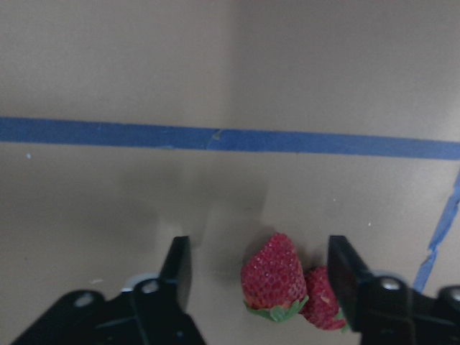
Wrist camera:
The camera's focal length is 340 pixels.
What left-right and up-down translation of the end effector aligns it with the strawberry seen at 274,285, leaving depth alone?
0.006 m to the right / 0.011 m down

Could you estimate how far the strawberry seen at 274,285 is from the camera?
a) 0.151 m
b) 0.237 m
a)

